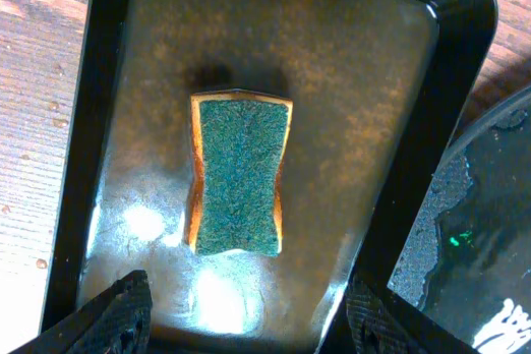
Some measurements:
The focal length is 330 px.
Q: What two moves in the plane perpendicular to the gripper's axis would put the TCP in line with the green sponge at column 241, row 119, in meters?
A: left by 0.004 m / up by 0.022 m
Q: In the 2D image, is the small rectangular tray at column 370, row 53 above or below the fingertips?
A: above
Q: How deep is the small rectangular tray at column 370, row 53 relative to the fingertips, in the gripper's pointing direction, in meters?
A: 0.136 m
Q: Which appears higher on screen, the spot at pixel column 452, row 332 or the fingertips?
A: the fingertips
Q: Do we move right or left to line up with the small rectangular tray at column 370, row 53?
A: right
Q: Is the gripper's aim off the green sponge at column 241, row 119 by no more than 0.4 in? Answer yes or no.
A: no
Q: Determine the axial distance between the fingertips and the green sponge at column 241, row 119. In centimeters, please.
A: 9.2 cm
